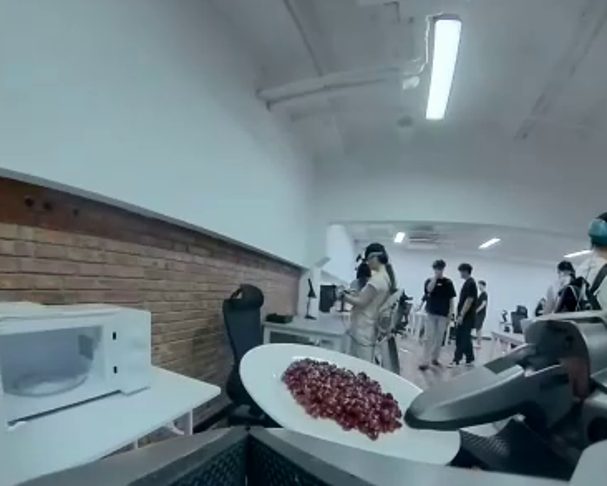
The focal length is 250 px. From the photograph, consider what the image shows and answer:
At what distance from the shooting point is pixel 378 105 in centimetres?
262.2

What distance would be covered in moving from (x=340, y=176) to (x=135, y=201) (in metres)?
2.955

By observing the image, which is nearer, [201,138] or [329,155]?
[201,138]

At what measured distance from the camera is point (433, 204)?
10.172 ft

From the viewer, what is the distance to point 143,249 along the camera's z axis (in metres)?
1.078

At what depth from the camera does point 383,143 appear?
339.0 centimetres

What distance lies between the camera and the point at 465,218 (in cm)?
295.6

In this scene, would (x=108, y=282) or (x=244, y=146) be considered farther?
(x=244, y=146)

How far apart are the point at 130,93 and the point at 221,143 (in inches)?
27.46

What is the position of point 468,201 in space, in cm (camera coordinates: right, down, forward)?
(197.8, -55.8, 296.4)

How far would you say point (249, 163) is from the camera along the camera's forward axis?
1909mm

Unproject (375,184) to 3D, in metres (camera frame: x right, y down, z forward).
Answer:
(0.932, -0.757, 3.368)

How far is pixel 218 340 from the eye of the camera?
5.296 feet

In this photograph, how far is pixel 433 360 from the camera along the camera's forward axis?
3.750 meters

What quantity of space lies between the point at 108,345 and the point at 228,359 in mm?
1373

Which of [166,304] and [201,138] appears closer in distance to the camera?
[166,304]

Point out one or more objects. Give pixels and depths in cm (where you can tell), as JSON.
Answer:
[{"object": "plate", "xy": [269, 374]}, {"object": "microwave", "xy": [53, 354], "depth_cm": 49.3}]

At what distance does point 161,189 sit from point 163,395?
2.989ft
